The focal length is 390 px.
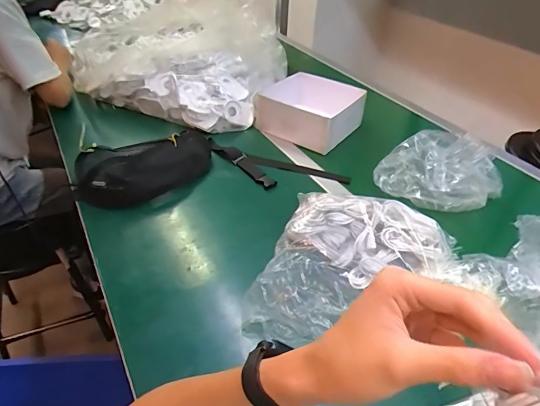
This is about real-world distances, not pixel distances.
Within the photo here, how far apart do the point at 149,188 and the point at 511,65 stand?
4.811 ft

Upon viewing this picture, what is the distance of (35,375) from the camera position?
1082 millimetres

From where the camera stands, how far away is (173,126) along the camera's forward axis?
106.1 centimetres

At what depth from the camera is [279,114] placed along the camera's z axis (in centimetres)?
93.2

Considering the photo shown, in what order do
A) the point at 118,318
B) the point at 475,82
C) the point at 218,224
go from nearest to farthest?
the point at 118,318 < the point at 218,224 < the point at 475,82

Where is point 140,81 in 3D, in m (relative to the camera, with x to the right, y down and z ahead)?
(-0.330, -0.310, 1.001)

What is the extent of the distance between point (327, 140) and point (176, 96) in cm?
40.9

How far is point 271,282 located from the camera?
542mm

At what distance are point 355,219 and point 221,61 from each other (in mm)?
613

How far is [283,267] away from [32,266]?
0.999 m

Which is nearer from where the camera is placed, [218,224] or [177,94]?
[218,224]

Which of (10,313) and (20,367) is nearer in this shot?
(20,367)

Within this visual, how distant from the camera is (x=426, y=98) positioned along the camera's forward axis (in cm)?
170.3

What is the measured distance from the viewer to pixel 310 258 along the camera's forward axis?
0.527 m

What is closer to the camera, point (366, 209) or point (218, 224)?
point (366, 209)

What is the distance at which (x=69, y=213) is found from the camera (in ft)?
3.728

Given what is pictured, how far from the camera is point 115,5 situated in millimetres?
1796

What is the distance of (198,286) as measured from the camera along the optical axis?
612 millimetres

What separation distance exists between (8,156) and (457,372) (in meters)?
1.218

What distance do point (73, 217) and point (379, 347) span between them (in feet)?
3.701

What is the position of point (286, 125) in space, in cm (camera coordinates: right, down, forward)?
(3.9, -18.4, 93.6)

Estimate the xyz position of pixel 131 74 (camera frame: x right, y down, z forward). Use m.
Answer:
(-0.360, -0.335, 1.021)

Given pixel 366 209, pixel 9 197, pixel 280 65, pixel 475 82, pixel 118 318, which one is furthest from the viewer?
pixel 475 82
